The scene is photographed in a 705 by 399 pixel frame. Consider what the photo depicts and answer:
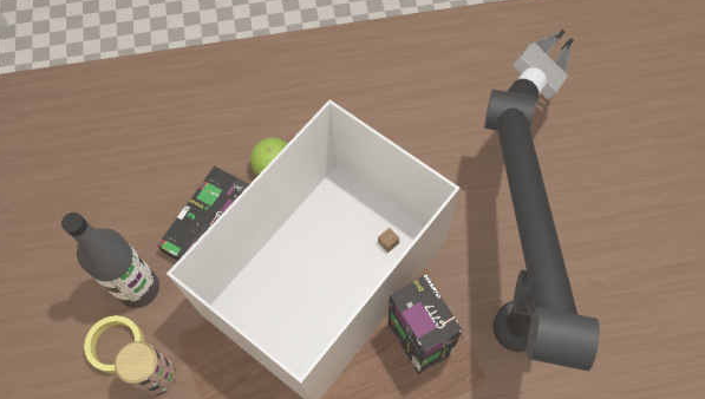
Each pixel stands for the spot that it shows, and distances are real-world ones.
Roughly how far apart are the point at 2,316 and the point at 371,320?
2.163 feet

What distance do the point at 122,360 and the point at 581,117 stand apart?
952mm

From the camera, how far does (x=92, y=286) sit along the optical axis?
1280 mm

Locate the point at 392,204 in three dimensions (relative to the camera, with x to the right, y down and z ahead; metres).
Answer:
(0.075, 0.010, 1.325)

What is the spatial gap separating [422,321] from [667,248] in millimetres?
525

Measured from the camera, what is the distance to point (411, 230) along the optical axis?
130.2 centimetres

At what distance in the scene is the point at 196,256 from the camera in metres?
1.09

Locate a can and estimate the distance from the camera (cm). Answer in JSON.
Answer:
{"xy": [144, 368], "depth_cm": 109.1}

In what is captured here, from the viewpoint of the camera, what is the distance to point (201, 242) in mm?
1076

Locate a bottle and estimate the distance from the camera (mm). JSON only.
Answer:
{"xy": [112, 262], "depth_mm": 1087}

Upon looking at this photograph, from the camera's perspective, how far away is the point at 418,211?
4.166 feet

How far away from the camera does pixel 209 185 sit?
131.6cm

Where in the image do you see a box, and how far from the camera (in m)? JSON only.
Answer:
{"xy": [423, 324], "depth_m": 1.054}

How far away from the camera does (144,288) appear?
1.21 m

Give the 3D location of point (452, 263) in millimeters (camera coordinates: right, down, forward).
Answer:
(181, 116, 1276)

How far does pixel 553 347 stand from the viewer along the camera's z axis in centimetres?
80.8

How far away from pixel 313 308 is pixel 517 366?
36.5 cm
